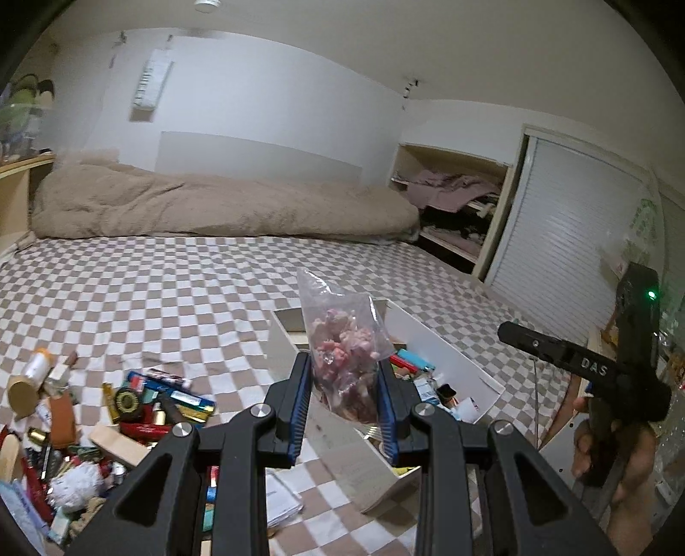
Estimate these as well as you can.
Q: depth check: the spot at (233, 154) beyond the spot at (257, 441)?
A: Yes.
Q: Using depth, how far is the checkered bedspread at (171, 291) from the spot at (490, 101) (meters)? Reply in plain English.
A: The real-world distance between the checkered bedspread at (171, 291) and the spot at (490, 101) is approximately 1.610 m.
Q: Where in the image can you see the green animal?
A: I can't spot any green animal.
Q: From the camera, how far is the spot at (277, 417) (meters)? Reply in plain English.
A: The range from the camera to the spot at (277, 417) is 0.074 m.
